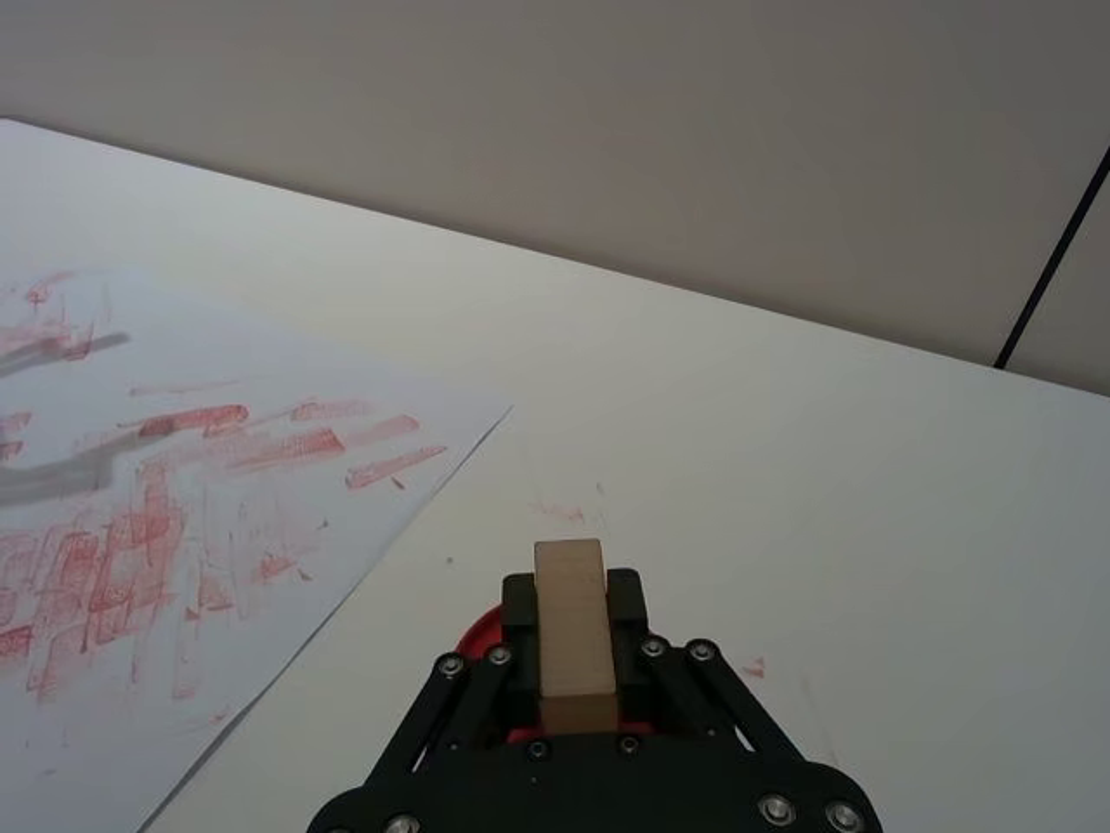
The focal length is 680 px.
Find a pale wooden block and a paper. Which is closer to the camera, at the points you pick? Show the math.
Pale wooden block: at (573, 641), depth ≈ 15.0 cm
Paper: at (158, 523), depth ≈ 24.7 cm
Depths: 15.0 < 24.7
Closer to the camera: pale wooden block
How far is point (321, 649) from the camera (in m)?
0.211
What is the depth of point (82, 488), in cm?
25.9
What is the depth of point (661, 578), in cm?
24.2
